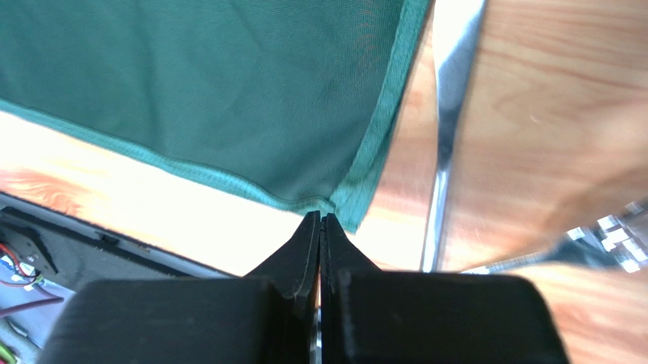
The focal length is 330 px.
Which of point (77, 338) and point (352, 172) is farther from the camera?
point (352, 172)

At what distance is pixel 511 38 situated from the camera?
109mm

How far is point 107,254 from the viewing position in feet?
1.07

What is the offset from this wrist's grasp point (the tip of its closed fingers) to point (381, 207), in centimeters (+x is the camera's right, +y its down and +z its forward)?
(3.3, -0.3, 2.1)

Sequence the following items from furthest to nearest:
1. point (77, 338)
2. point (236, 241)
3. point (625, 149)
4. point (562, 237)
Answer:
point (236, 241) → point (562, 237) → point (625, 149) → point (77, 338)

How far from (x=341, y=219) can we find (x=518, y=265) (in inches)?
3.60

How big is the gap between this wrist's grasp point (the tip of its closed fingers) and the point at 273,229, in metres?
0.07

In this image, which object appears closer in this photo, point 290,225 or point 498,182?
point 498,182

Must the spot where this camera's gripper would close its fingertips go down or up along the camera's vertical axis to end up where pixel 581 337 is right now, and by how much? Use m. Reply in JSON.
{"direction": "down", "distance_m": 0.067}

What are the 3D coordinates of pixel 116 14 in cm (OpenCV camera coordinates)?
(-10.0, -8.2, 15.8)

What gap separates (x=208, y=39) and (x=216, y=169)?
0.08 metres

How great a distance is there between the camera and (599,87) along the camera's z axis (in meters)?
0.11

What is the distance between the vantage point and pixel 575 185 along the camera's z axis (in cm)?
12.9

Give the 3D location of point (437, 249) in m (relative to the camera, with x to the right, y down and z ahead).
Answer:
(0.062, 0.036, 0.171)

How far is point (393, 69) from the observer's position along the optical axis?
12.8 cm

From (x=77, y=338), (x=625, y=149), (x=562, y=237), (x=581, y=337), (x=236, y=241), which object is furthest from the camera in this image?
(x=236, y=241)

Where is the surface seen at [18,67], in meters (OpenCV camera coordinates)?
(-0.194, -0.073, 0.208)

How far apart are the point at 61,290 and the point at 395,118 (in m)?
0.51

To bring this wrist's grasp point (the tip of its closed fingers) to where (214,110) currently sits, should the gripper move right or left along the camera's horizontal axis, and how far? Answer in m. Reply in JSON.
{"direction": "left", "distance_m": 0.055}

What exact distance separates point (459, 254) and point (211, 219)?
0.16 metres

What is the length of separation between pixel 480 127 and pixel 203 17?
127 mm

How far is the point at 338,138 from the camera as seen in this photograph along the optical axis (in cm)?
15.5

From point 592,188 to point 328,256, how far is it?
0.11 meters

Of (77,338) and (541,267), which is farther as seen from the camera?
(541,267)

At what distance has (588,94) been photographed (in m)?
0.11

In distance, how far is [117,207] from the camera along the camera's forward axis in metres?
0.27

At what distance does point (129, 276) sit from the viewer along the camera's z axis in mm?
333
